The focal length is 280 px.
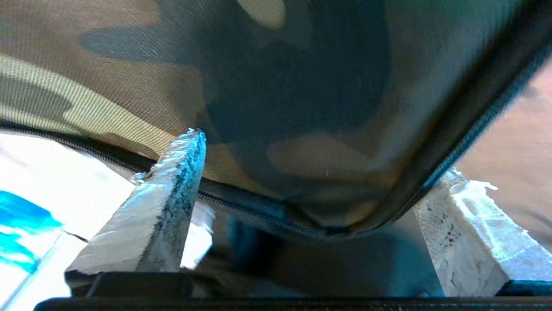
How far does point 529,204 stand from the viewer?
34.0 centimetres

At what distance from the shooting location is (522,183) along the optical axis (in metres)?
0.318

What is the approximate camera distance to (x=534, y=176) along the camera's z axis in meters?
0.305

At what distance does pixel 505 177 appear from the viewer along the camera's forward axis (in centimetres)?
31.7

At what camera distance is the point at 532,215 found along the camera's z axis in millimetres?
355

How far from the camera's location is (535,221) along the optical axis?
36.0cm

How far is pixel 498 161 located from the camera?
30.2cm
